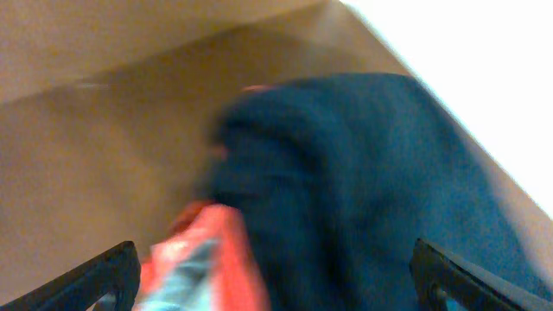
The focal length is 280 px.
Input: Is the surface at (258, 81) nearer the camera than the surface at (444, 254) is?
Output: no
Input: checking depth order, the surface at (137, 51) or the surface at (238, 27) nearer the camera?
Output: the surface at (137, 51)
Input: How far from the camera would you say the surface at (50, 207) is in mm?
Output: 229 millimeters
Input: Camera-to-surface at (28, 277) range in mm?
Output: 206 millimeters
Input: I need the actual distance from the surface at (50, 207) to the surface at (44, 45), not the on-screen one. Report lengths in mm.
Output: 136 millimeters
Input: At what distance from the camera does the surface at (44, 45) appear in mm?
Output: 232 millimeters
